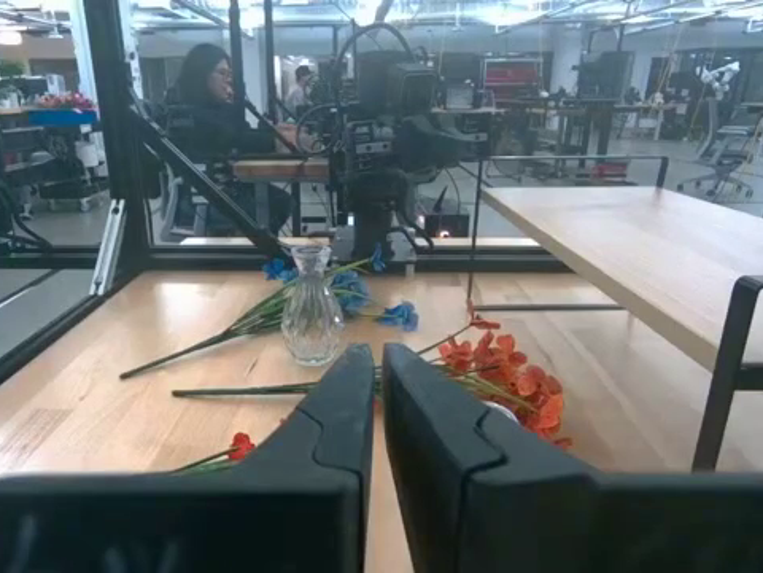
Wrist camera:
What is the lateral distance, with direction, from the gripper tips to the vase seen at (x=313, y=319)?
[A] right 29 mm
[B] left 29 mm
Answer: B
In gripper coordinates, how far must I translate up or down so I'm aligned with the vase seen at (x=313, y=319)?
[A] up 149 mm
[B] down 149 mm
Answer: B
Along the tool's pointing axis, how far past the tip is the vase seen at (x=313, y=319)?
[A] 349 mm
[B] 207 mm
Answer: A
